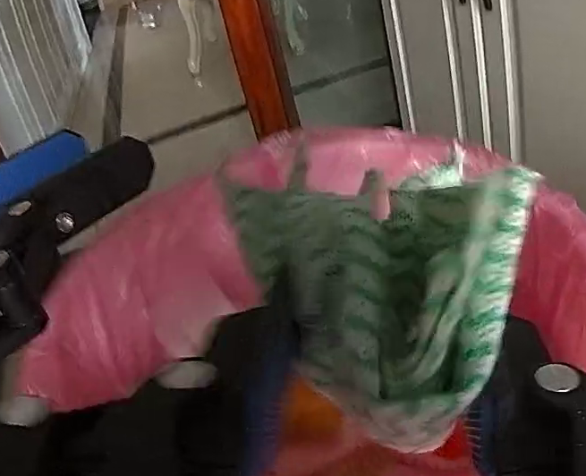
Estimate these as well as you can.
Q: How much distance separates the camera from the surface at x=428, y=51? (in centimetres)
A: 93.7 cm
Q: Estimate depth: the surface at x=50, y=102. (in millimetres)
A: 2051 mm
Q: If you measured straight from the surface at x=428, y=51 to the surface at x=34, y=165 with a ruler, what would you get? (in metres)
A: 0.880 m
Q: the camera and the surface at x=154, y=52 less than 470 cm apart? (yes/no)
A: yes
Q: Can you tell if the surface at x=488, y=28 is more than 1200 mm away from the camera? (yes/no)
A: no
